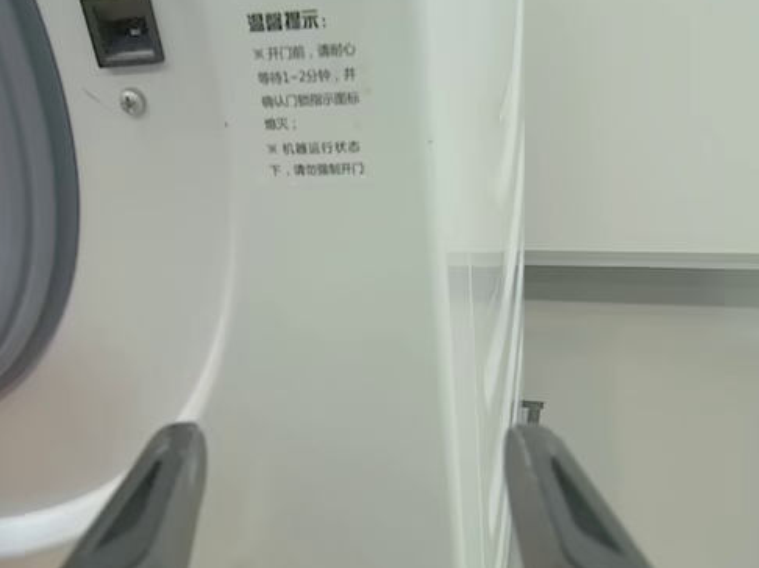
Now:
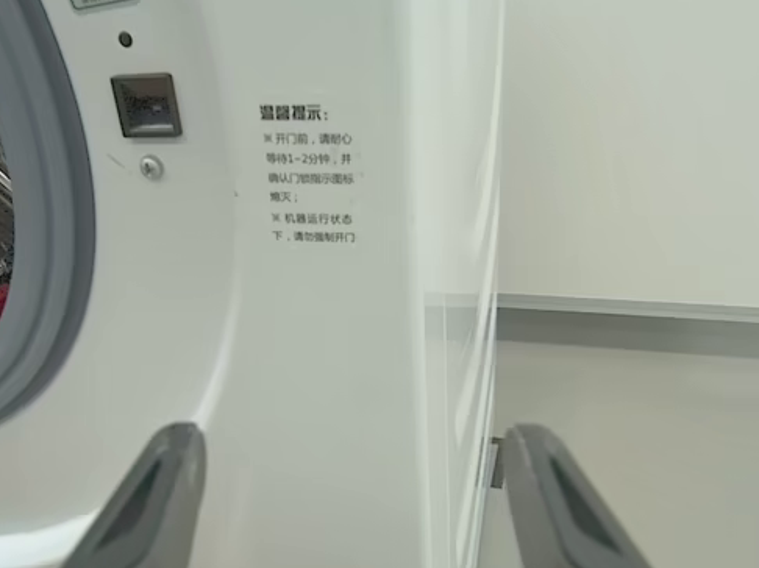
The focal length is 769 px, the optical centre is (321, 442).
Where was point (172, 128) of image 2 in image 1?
[153, 54]
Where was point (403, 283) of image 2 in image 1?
[420, 219]
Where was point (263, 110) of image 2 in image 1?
[251, 20]
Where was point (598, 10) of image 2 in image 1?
out of view
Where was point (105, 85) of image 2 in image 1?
[75, 7]
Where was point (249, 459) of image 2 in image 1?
[258, 426]
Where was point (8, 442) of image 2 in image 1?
[6, 418]
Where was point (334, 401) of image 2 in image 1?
[348, 359]
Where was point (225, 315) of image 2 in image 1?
[224, 267]
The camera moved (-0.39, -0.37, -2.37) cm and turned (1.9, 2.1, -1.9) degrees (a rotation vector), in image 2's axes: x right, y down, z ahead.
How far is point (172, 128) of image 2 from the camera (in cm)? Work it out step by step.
Match in image 1: (153, 54)
Lens distortion: small
Without the rotation = (153, 54) rotated by (-1.9, -2.1, 1.9) degrees = (139, 77)
Disparity in y = 77 - 128 = -51 px
Pixels from centre = 77 - 442 = -365 px
Depth = (focal length × move down - pixels from centre × move ahead) / disparity = (769 × (-0.37) - (-365) × (-2.37)) / (-51) = (-284.53 - 865.05) / (-51) = -1149.58 / (-51) = 22.5 cm
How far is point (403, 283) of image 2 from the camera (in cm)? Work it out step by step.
Match in image 1: (420, 219)
Lens distortion: small
Without the rotation = (420, 219) rotated by (-1.9, -2.1, 1.9) degrees = (398, 250)
Disparity in y = 250 - 283 = -33 px
Pixels from centre = 250 - 442 = -192 px
Depth = (focal length × move down - pixels from centre × move ahead) / disparity = (769 × (-0.37) - (-192) × (-2.37)) / (-33) = (-284.53 - 455.04) / (-33) = -739.57 / (-33) = 22.4 cm
